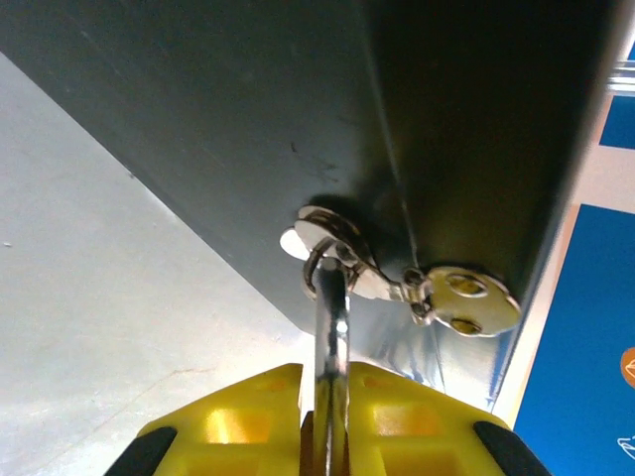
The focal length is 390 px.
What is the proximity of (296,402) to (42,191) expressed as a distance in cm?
6.4

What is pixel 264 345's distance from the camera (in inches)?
6.34

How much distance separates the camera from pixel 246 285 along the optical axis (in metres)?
0.14

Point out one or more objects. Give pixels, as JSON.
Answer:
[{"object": "padlock", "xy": [332, 337]}]

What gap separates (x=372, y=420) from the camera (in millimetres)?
65

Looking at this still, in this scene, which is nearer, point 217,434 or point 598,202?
point 217,434

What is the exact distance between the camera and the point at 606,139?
2.171 ft

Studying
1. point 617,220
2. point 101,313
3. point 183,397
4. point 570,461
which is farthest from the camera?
point 617,220

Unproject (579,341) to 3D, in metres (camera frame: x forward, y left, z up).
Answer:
(0.588, -0.399, -0.159)

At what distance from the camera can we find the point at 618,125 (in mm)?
661

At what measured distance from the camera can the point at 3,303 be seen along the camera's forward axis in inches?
2.95

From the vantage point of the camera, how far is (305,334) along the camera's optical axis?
0.19 metres

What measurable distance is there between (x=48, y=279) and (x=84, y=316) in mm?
13

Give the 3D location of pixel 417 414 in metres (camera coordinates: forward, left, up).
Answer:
(0.071, -0.018, -0.032)

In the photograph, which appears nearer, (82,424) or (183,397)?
(82,424)

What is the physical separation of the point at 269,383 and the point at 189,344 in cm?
5.2

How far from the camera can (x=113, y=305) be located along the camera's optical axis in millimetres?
96

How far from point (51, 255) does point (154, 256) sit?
2.5cm
